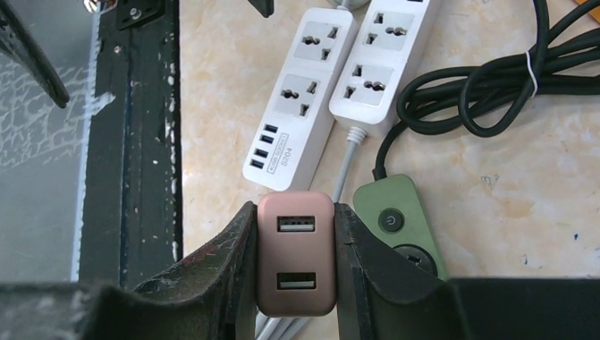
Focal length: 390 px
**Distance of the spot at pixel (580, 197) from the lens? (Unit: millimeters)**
The camera is 247 mm from the spot at pixel (580, 197).

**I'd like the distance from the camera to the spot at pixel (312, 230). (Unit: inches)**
The depth is 4.9 in.

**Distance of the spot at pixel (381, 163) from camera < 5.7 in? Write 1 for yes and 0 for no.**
0

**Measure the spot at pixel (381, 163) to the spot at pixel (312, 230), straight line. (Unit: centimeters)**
Looks like 17.7 cm.

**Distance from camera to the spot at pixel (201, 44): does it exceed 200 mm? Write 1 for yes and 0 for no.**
1

